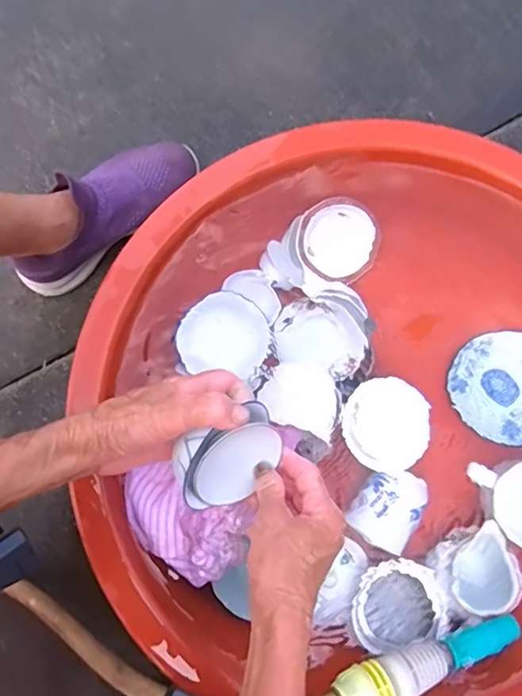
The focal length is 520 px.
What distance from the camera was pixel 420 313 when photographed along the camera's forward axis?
0.537 meters

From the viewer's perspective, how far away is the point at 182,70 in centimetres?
67.9

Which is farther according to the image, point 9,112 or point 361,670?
point 9,112

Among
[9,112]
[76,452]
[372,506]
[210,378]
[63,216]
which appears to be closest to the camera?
[76,452]

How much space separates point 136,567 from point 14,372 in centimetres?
31.1

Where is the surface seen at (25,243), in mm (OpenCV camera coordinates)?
(-235, -104, 519)

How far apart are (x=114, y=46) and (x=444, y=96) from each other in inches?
17.23

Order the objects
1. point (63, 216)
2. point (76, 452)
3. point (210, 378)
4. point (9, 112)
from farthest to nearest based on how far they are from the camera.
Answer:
point (9, 112)
point (63, 216)
point (210, 378)
point (76, 452)

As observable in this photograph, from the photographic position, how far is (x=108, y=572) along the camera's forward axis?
1.376 feet

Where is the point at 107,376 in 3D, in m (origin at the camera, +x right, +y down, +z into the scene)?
(-0.135, 0.025, 0.456)

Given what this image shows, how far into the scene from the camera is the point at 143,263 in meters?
0.460

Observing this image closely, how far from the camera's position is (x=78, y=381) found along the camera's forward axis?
45.0 centimetres

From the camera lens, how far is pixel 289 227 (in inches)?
20.36

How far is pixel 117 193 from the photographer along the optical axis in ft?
1.900

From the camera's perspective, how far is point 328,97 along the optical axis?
673 mm

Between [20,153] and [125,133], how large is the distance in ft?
0.444

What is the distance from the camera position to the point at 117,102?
0.682 metres

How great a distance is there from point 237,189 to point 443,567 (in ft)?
1.295

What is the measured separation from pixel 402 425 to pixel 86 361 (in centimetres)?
30.0

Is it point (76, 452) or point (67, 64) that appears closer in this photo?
point (76, 452)

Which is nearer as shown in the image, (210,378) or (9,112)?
(210,378)

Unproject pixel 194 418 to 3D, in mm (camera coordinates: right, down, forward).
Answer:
(-45, 48, 351)

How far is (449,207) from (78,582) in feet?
1.741
